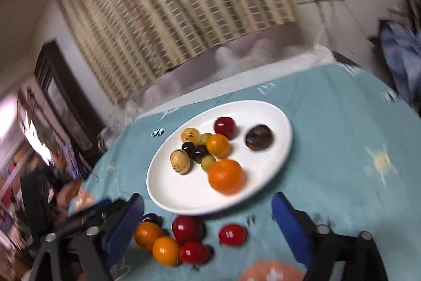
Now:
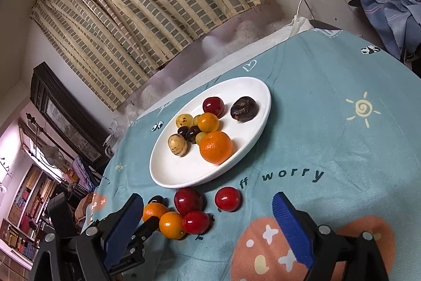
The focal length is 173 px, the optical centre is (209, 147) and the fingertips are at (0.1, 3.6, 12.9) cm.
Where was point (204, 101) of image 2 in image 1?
[216, 120]
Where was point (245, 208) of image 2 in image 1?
[250, 247]
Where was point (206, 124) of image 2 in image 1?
[216, 147]
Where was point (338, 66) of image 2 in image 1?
[361, 110]
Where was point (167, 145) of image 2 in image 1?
[168, 159]
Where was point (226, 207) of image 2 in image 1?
[229, 242]
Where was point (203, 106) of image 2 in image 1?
[215, 125]
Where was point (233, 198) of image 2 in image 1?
[238, 236]
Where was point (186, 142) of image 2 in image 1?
[189, 160]
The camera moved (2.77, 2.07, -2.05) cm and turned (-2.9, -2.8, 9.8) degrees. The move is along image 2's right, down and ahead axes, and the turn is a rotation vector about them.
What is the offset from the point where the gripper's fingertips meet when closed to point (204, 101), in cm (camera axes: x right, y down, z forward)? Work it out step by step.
Match in image 1: (216, 120)
Lens distortion: small
Without the rotation = (216, 120) rotated by (2.9, 2.8, -9.8) degrees = (219, 109)
Parallax in x = 219 - 204 = 15 px
Pixels from centre = 219 - 209 = 10 px
Depth = (focal length * move right - pixels from centre * move ahead) / parallax = (173 * 2.77 - 10 * (-2.05)) / 15 = (479.21 - (-20.5)) / 15 = 499.71 / 15 = 33.3 cm
Right of the camera ≈ -0.9 cm
Down from the camera ≈ -9.0 cm
From the fingertips = (right, down, depth) - fingertips = (-0.9, -9.0, 33.3) - (0.1, 3.6, 12.9) = (-1.0, -12.6, 20.4) cm
Between the fingers? no
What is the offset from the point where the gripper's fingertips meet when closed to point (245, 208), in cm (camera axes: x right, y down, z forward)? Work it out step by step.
Match in image 1: (250, 247)
Lens distortion: too large to triangulate
Depth by eye ≈ 18.0 cm
Right of the camera ≈ 4.0 cm
Down from the camera ≈ 6.8 cm
From the fingertips = (right, down, depth) - fingertips = (4.0, 6.8, 18.0) - (0.1, 3.6, 12.9) = (3.9, 3.2, 5.1) cm
Between the fingers? no
